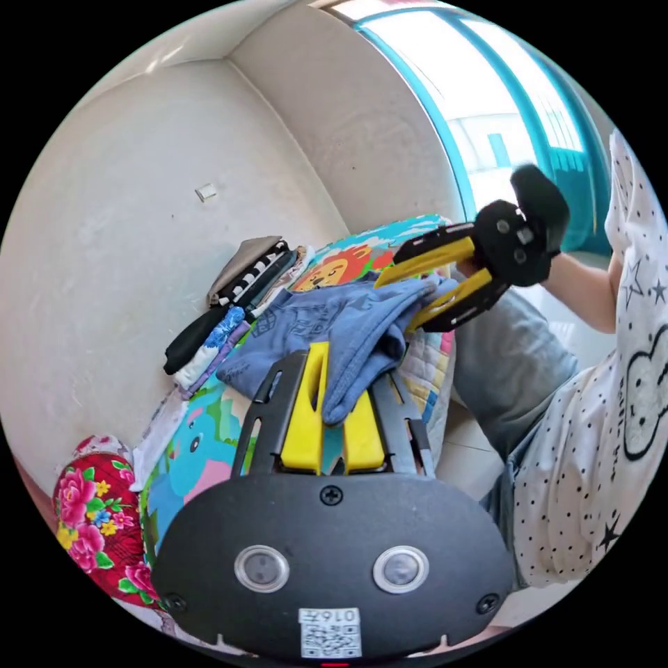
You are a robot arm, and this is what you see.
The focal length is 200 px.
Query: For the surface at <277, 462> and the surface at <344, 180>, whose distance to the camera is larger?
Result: The surface at <344, 180>
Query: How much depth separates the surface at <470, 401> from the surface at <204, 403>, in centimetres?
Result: 12.8 centimeters
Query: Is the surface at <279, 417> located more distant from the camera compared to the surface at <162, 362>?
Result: Nope
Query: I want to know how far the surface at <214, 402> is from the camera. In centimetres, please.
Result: 55.0 centimeters
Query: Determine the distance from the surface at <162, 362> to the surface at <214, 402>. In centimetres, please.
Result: 66.6 centimeters
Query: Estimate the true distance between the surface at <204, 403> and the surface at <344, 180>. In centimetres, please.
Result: 216.9 centimeters
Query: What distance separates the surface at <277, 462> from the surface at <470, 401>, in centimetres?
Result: 57.7 centimeters
